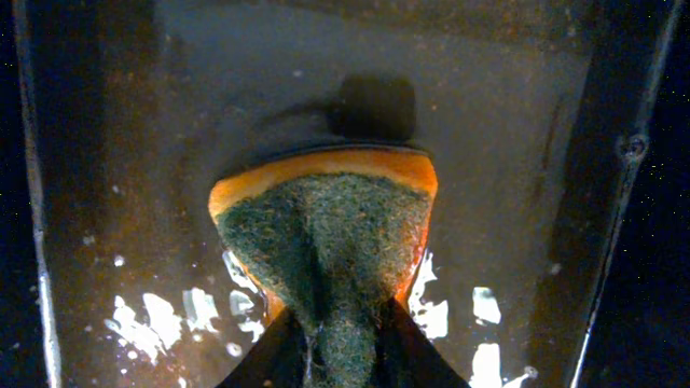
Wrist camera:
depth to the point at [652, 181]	3.8in
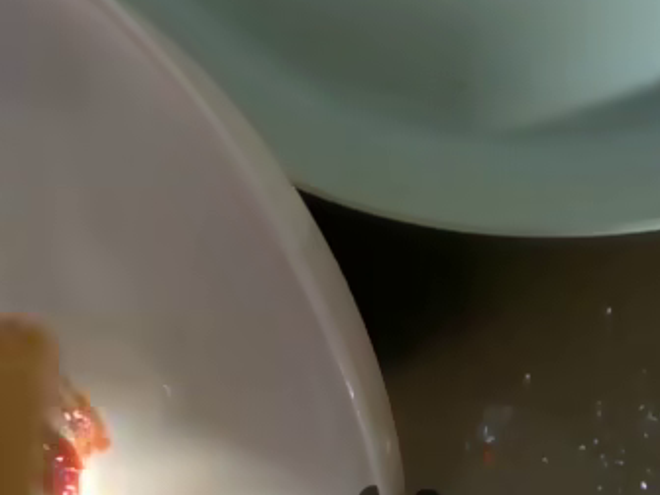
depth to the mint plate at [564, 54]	3.9in
